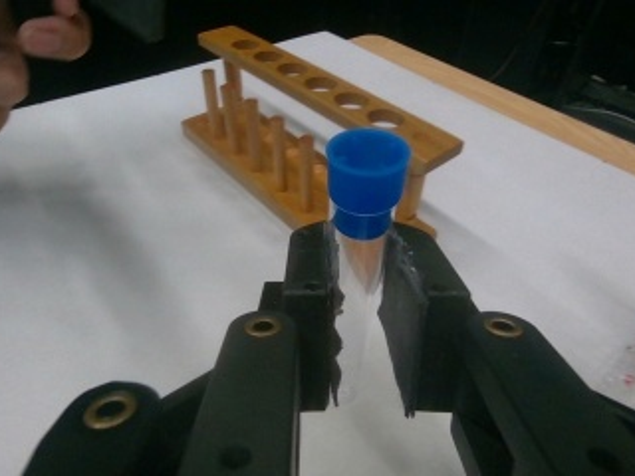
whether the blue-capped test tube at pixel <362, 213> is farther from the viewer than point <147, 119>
No.
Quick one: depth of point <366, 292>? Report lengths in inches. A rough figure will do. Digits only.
4
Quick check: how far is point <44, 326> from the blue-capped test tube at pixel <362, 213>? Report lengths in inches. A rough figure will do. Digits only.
10
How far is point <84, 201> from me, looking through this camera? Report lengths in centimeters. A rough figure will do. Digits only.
33
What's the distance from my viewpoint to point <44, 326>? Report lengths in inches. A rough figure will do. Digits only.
10
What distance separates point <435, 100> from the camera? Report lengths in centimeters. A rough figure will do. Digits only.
47
